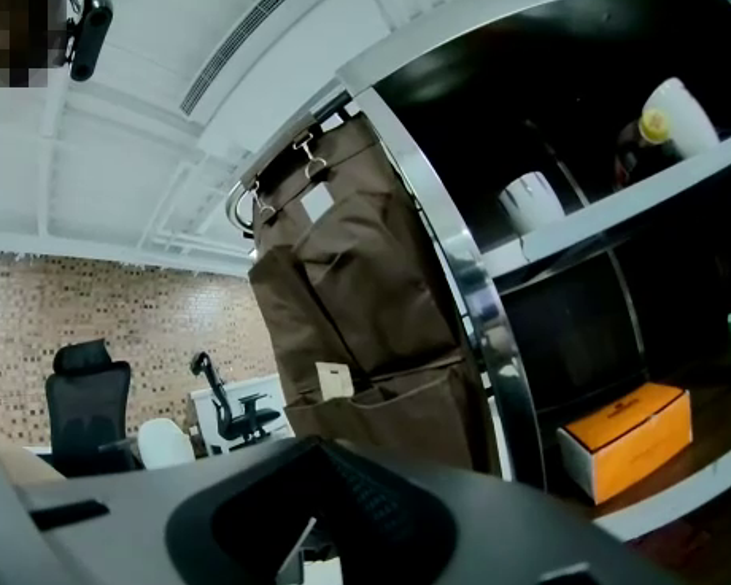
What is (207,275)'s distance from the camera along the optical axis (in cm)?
285.5

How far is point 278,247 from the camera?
25.3cm

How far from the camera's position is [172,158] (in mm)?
1599

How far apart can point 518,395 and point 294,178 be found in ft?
1.19

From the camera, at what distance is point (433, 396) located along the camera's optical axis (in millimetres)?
202

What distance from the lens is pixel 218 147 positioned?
5.153 feet

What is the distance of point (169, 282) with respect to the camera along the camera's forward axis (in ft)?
7.65

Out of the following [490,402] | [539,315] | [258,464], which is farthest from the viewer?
[539,315]

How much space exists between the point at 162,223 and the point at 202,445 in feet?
8.07

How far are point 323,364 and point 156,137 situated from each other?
2.42m

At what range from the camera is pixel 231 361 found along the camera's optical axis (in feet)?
8.76

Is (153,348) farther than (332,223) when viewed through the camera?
Yes

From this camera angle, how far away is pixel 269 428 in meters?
2.19

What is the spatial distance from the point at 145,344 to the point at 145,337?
0.07 metres

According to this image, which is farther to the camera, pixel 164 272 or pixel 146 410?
pixel 164 272

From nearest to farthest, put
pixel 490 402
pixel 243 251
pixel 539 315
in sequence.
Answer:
pixel 490 402
pixel 539 315
pixel 243 251

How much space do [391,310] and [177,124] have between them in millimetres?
2381

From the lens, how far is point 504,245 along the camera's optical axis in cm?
20.8

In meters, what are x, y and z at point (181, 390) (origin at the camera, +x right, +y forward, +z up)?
(-1.947, 1.981, -1.040)

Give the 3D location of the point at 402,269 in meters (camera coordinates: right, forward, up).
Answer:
(0.034, 0.220, 0.021)

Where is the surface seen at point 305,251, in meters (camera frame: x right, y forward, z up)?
(-0.060, 0.239, 0.042)

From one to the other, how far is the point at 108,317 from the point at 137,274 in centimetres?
62.9

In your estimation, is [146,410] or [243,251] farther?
[243,251]
